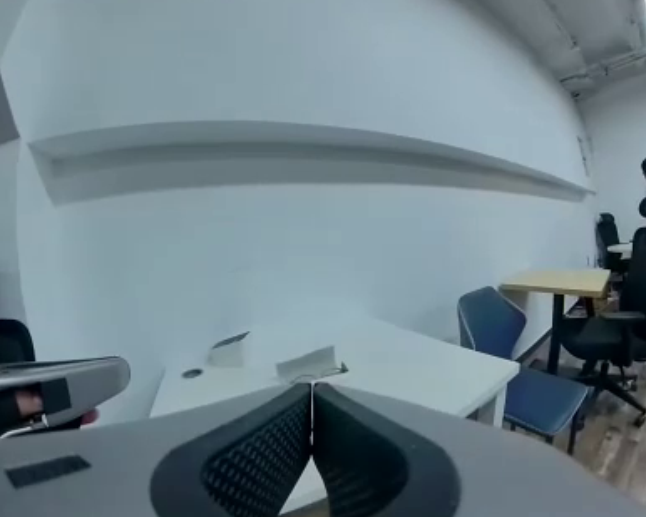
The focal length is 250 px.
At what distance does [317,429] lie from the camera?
95 millimetres

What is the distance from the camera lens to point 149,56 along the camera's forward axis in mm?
509

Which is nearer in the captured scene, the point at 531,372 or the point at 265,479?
the point at 265,479

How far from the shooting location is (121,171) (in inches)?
24.19

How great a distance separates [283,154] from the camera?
81.3 centimetres

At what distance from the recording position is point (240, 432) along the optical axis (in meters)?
0.07

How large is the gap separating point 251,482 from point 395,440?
0.05m

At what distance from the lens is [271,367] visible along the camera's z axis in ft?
2.14

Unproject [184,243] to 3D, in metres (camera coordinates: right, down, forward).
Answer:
(-0.413, -0.047, 0.699)

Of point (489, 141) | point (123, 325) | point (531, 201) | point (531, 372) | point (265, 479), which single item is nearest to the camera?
point (265, 479)

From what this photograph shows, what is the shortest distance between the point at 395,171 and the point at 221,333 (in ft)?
2.94

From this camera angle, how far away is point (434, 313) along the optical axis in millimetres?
1103

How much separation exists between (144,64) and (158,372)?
907 millimetres

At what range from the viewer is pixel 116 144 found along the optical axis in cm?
57.1

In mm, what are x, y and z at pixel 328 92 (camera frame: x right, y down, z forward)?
(21, -527, 726)

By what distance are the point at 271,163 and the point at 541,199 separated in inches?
78.92

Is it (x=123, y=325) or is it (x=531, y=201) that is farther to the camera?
(x=531, y=201)

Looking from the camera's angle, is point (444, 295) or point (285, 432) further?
point (444, 295)

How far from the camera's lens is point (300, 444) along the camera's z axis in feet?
0.30

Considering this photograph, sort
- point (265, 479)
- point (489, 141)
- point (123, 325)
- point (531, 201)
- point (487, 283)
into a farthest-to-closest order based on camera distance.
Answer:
point (531, 201) > point (487, 283) > point (489, 141) > point (123, 325) > point (265, 479)

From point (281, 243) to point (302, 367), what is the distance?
405mm

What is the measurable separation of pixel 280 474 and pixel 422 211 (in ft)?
3.66

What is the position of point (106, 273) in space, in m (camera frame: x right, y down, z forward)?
(-0.638, 0.041, 0.606)
